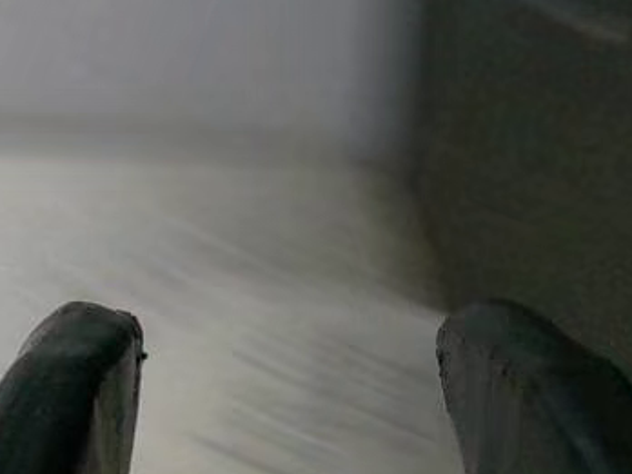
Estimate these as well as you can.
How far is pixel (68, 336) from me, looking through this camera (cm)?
I'd say 8.0 centimeters.
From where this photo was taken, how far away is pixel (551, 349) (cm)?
Maybe 8.1 centimeters.
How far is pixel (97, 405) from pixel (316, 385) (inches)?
Approximately 15.8 inches.
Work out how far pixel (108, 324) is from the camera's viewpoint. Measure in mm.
About 85 millimeters from the camera.
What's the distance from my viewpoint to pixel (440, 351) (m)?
Looks like 0.111 meters.
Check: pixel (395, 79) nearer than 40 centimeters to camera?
Nope
